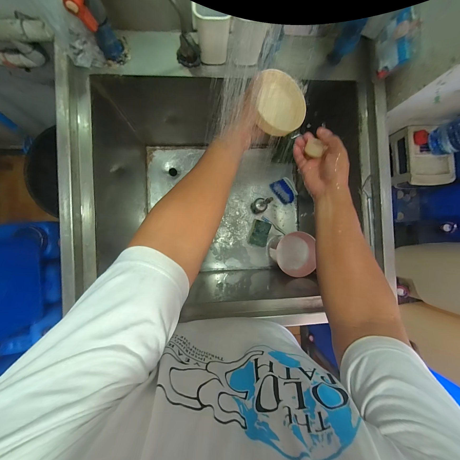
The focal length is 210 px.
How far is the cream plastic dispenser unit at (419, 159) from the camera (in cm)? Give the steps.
Edges: (390, 156), (454, 156)
Real span ≈ 18.6 cm
Apparent span = 454 − 390 = 64 px
Distance from the camera = focal length × real span / apparent span = 210 × 18.6 / 64 = 61.0 cm
